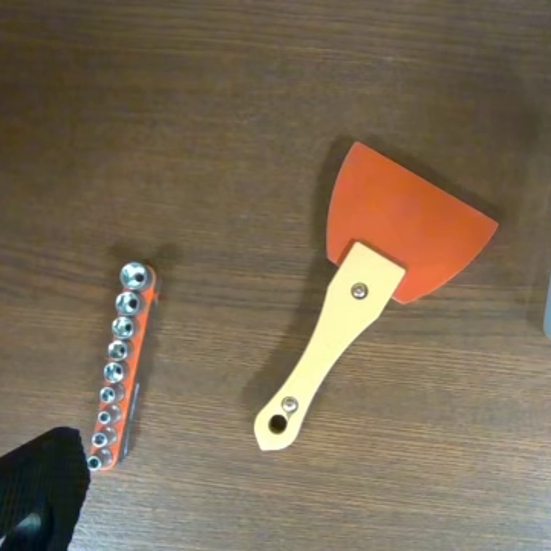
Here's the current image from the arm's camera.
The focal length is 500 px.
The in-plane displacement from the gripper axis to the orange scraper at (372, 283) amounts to 2.9 cm to the right and 5.7 cm down.
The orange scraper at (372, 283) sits 19.5 cm from the gripper's fingertips.
